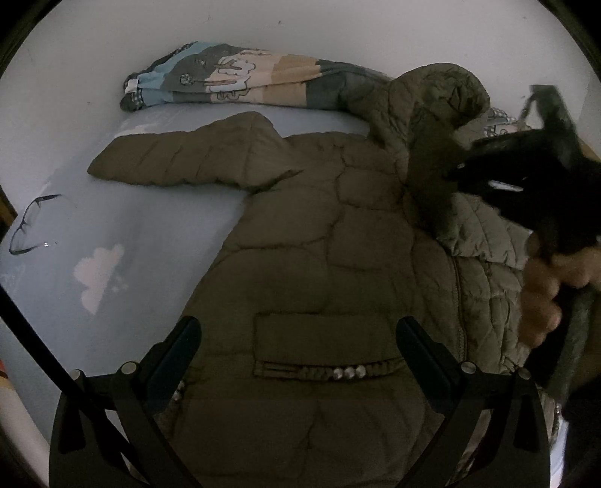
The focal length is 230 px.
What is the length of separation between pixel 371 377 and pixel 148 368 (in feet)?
0.499

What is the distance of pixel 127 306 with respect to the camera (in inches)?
7.75

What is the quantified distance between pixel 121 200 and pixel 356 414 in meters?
0.412

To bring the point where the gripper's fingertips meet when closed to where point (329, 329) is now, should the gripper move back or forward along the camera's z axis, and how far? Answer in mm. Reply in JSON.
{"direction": "forward", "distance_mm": 41}

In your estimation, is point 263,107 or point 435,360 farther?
point 263,107

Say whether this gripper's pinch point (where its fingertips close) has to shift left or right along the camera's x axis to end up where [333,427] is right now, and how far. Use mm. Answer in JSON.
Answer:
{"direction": "right", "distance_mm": 24}

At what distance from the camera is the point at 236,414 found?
0.127 metres

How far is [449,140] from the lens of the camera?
183mm

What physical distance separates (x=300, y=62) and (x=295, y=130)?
0.924ft

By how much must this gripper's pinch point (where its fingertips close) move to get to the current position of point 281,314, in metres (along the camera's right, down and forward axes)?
(-0.014, 0.014, 0.044)

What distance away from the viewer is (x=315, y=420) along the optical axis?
0.130 m

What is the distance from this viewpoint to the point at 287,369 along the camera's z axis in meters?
0.151

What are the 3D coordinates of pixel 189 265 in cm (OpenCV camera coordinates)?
(-12.2, 1.5, 23.6)

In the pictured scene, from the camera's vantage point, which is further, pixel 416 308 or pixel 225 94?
pixel 225 94

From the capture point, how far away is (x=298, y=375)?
5.88 inches

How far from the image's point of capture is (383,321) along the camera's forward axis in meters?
0.180

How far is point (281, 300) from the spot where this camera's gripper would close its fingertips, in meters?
0.054

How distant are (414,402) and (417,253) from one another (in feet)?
0.509

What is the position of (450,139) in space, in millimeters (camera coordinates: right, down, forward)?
(156, -115, 181)

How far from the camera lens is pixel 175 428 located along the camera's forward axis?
112mm

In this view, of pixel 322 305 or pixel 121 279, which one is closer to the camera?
pixel 322 305

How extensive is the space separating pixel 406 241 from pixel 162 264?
27.9 cm

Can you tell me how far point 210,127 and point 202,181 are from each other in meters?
0.143

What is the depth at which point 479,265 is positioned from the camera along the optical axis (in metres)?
0.226

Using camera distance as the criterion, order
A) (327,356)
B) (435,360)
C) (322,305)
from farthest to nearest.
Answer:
(322,305)
(327,356)
(435,360)

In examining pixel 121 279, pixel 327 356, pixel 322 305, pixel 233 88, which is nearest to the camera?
pixel 327 356

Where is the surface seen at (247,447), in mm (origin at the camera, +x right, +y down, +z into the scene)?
(-36, 135, 113)
